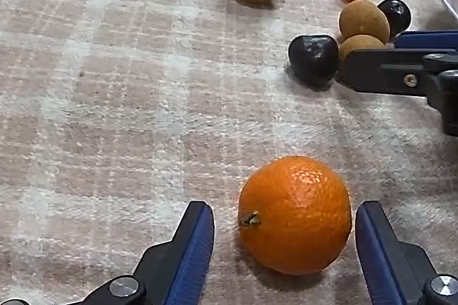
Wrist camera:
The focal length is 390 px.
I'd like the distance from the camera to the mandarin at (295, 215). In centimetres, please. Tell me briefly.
The camera is 10.5 cm from the mandarin at (295, 215).
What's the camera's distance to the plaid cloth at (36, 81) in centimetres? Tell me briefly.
It's 14.5 cm away.
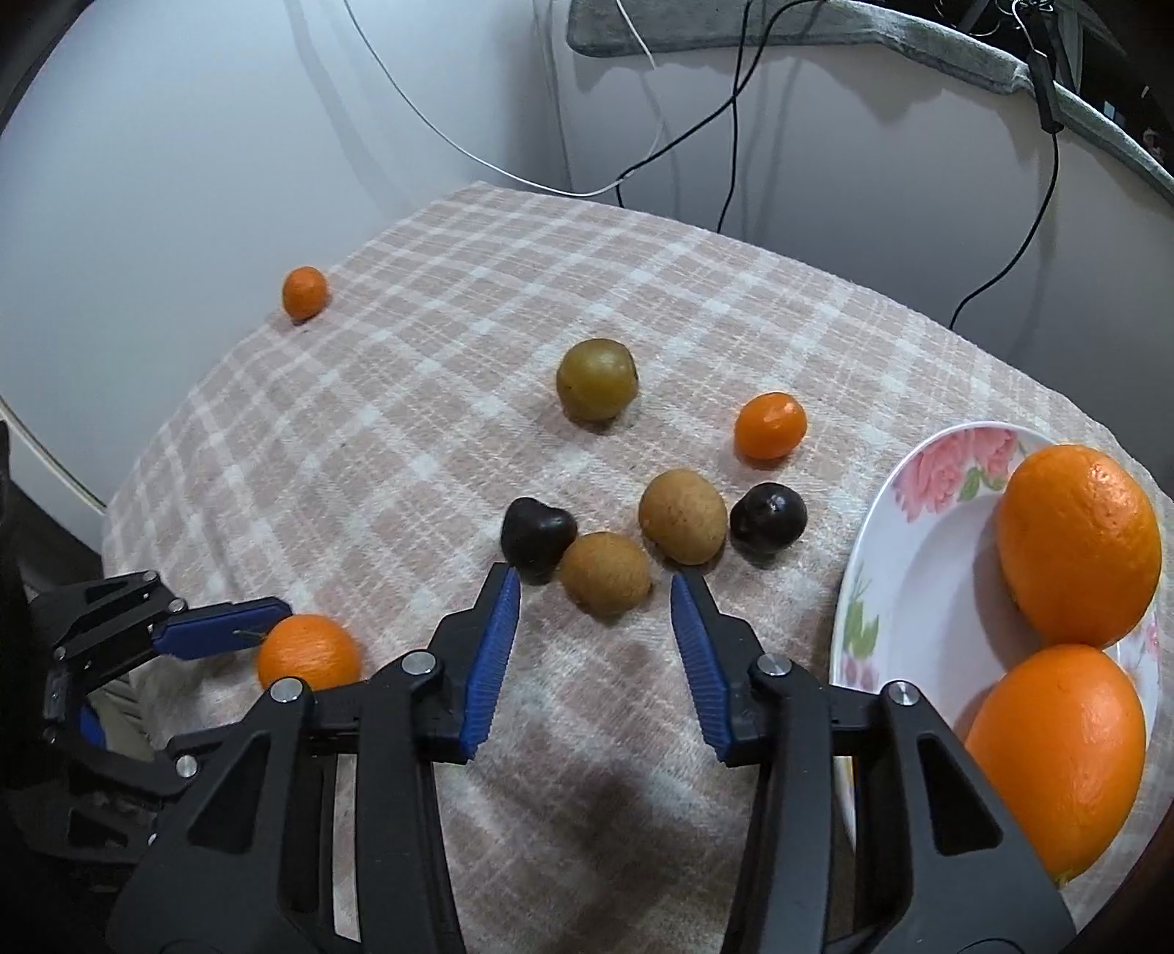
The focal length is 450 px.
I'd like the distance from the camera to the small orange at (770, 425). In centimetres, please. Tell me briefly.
The camera is 15.1 cm from the small orange at (770, 425).
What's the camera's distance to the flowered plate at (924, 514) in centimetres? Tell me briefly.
It's 11.7 cm away.
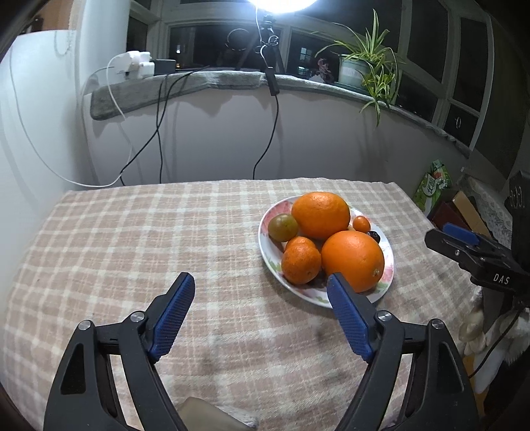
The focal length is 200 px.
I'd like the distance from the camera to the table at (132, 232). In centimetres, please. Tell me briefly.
The camera is 24.7 cm from the table at (132, 232).
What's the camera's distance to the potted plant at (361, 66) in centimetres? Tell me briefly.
It's 39.7 cm away.
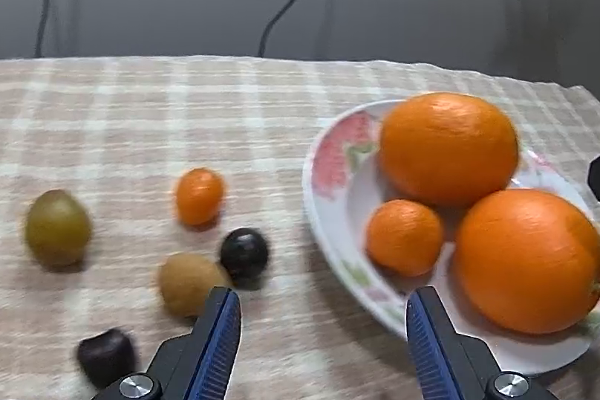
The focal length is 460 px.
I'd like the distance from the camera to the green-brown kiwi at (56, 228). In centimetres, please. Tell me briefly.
The camera is 16.5 cm from the green-brown kiwi at (56, 228).
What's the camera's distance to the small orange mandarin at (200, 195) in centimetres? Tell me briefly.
It's 20.6 cm away.
